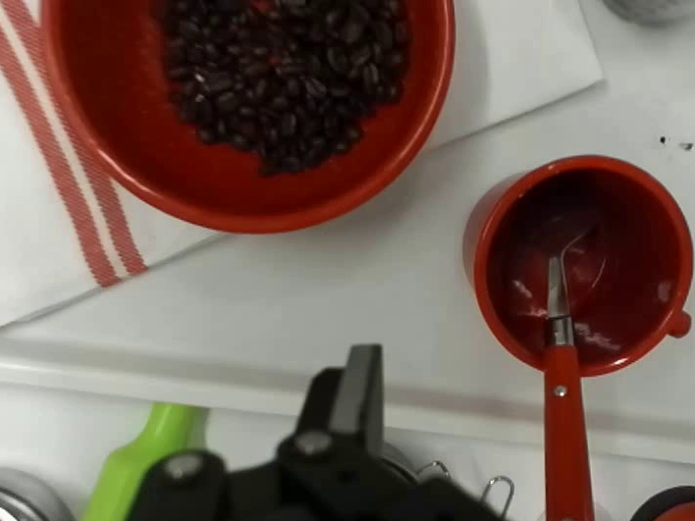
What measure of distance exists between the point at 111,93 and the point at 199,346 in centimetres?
12.4

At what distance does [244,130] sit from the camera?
34.4cm

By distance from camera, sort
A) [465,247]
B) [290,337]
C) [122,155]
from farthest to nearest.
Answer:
[290,337] > [465,247] > [122,155]

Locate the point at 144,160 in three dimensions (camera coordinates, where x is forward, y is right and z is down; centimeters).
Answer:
(31.9, -8.4, -4.2)

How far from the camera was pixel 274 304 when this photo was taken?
364 mm

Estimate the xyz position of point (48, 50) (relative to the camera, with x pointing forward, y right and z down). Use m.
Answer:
(0.305, -0.116, -0.082)

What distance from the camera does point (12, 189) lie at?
36.1 centimetres

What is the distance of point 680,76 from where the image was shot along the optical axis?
34.7cm

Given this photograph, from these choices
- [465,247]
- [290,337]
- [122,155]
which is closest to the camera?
[122,155]

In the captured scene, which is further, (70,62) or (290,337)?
(290,337)

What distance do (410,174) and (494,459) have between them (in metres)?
0.15

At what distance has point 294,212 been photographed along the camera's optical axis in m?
0.30

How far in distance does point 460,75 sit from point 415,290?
10.8 cm

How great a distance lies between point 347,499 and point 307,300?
263 mm

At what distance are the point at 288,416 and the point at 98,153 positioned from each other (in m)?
0.15

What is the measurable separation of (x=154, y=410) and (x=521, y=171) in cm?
21.3

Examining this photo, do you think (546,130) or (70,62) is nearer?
(70,62)

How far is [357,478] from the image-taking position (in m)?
0.11

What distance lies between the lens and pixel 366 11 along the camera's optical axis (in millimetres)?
324

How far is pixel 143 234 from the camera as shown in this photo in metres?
0.36

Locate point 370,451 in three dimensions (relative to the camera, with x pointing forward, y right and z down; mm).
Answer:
(122, 4, 33)

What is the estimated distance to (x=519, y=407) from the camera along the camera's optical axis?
0.36 m

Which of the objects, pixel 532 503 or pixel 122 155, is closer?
pixel 122 155
